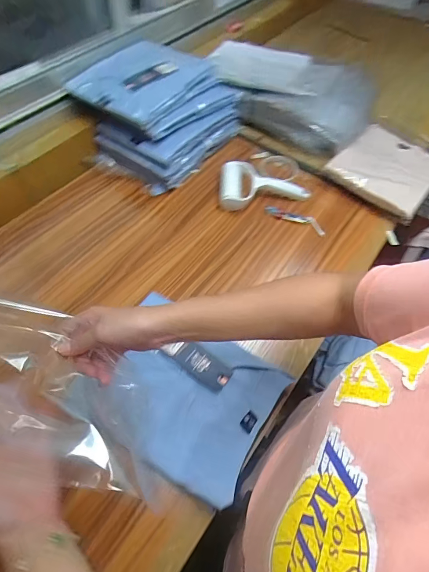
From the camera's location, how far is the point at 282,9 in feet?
3.917

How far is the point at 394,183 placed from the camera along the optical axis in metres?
0.751

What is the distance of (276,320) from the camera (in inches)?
15.17

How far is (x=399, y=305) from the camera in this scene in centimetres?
30.4

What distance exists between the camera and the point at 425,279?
0.980 ft

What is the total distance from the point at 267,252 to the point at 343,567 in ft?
1.838

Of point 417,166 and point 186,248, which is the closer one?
point 186,248

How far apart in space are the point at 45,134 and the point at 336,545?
0.781 m

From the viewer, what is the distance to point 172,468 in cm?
45.2

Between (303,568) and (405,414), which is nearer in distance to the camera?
(303,568)

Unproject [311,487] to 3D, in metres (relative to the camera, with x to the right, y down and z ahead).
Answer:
(0.063, 0.131, 0.225)

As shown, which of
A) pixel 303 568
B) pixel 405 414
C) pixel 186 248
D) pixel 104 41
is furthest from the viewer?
pixel 104 41

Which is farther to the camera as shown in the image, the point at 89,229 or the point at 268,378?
the point at 89,229

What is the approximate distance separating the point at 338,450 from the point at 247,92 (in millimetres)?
812

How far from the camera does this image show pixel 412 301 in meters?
0.294

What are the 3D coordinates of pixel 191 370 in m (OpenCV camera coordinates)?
(-0.034, 0.124, 0.514)

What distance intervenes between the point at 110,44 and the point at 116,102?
17.2 cm

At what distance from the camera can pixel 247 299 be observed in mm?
384

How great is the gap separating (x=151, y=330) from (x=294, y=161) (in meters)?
0.632

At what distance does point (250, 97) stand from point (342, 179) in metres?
0.295

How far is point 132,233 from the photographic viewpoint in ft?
2.249

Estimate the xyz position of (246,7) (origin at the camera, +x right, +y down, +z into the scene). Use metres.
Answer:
(0.095, -0.820, 1.023)

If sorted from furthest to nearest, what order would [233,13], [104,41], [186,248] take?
[233,13] > [104,41] > [186,248]
